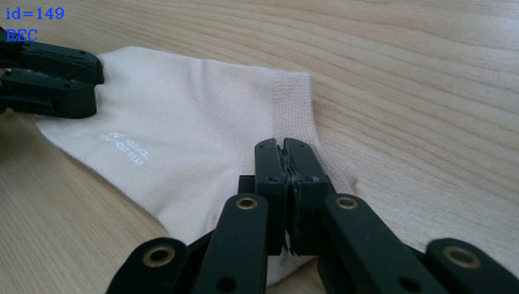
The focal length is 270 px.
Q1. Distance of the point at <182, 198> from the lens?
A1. ~10.2 cm

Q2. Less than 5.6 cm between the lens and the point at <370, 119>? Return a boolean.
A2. false

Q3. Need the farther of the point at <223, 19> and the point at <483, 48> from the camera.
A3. the point at <223, 19>

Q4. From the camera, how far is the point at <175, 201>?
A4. ~10.3 cm

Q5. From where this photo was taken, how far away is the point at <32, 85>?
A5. ~13.7 cm

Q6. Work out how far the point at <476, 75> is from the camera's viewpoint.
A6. ~11.1 cm

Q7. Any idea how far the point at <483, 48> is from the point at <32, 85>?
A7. ~21.7 cm

